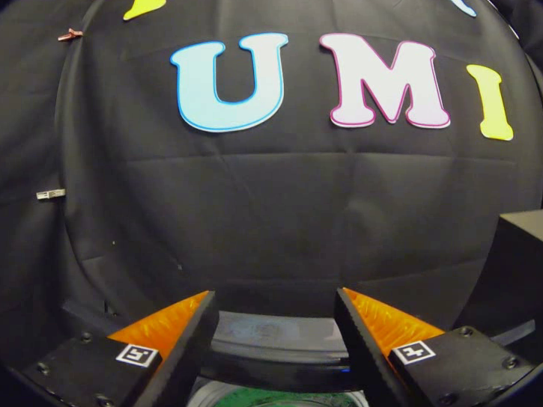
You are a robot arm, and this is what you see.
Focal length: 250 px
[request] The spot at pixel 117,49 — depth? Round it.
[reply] 18 cm
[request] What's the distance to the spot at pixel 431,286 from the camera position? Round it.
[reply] 21 cm
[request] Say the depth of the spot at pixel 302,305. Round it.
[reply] 22 cm
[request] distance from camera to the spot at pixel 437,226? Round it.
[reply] 20 cm
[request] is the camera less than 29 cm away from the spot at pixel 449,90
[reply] yes
